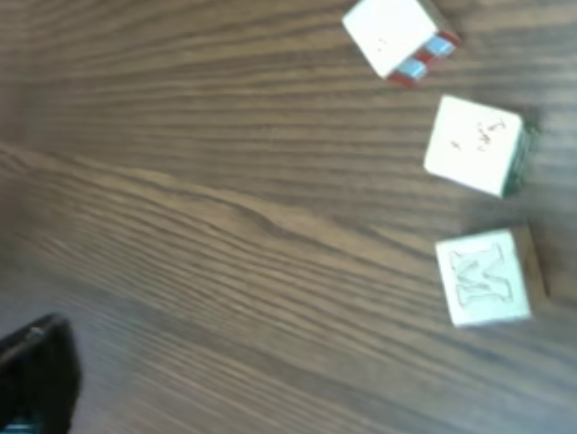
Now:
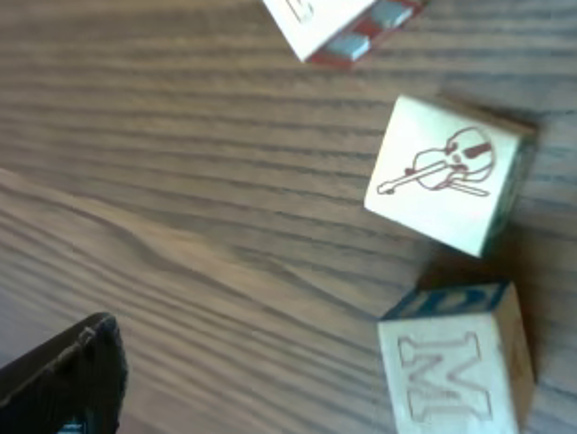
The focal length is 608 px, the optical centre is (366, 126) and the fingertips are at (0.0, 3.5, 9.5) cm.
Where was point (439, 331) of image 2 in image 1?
[474, 244]
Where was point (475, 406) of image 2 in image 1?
[500, 293]
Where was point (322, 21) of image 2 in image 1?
[393, 52]
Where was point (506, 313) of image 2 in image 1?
[521, 236]
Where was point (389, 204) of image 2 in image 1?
[440, 165]
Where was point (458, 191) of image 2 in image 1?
[484, 152]
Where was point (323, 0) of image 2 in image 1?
[392, 38]
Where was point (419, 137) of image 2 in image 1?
[458, 121]
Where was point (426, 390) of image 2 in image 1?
[468, 285]
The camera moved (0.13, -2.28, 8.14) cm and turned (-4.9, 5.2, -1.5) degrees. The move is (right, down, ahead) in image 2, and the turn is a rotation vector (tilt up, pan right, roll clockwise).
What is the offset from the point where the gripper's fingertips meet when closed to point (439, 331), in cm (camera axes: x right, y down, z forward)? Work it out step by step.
Same point in image 1: (474, 244)
Lens distortion: small
With the camera's turn undone = (474, 244) rotated by (4.9, -5.2, 1.5) degrees = (414, 192)
Shift in y = 192 − 331 = -139 px
Pixels from centre = 192 − 126 = 66 px
Depth = (focal length × move down − pixels from centre × move ahead) ÷ shift = (608 × (-2.28) − 66 × 8.14) ÷ (-139) = (-1386.24 − 537.24) ÷ (-139) = -1923.48 ÷ (-139) = 13.8 cm
Right of the camera = (x − centre x) × depth ÷ focal length = (439 − 366) × 13.8 ÷ 608 = 1.7 cm
Down from the camera = (y − centre y) × depth ÷ focal length = (331 − 126) × 13.8 ÷ 608 = 4.7 cm
Offset = (right, down, depth) − fingertips = (1.7, 4.7, 13.8) − (0.0, 3.5, 9.5) = (1.7, 1.2, 4.3) cm
Between the fingers? no
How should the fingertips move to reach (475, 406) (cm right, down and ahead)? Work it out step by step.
Same point in image 1: (500, 293)
Lens distortion: small
With the camera's turn undone = (500, 293) rotated by (4.9, -5.2, 1.5) degrees = (438, 239)
Shift in y = 239 − 406 = -167 px
Pixels from centre = 239 − 126 = 113 px
Depth = (focal length × move down − pixels from centre × move ahead) ÷ shift = (608 × (-2.28) − 113 × 8.14) ÷ (-167) = (-1386.24 − 919.82) ÷ (-167) = -2306.06 ÷ (-167) = 13.8 cm
Right of the camera = (x − centre x) × depth ÷ focal length = (475 − 366) × 13.8 ÷ 608 = 2.5 cm
Down from the camera = (y − centre y) × depth ÷ focal length = (406 − 126) × 13.8 ÷ 608 = 6.4 cm
Offset = (right, down, depth) − fingertips = (2.5, 6.4, 13.8) − (0.0, 3.5, 9.5) = (2.5, 2.9, 4.3) cm
Between the fingers? no
